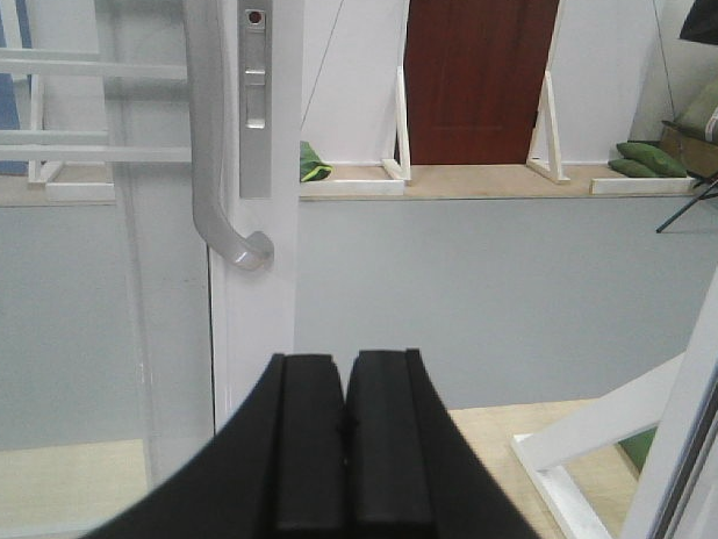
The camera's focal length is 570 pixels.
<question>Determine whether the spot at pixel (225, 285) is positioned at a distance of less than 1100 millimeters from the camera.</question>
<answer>yes</answer>
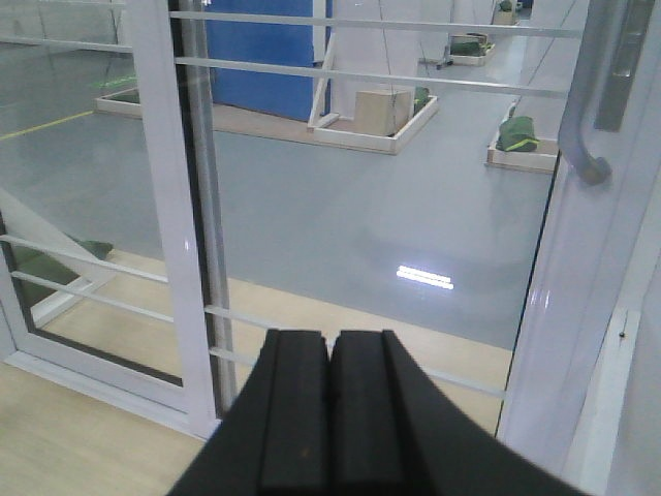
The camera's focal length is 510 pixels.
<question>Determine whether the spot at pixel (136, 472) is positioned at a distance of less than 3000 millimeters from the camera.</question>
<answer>yes</answer>
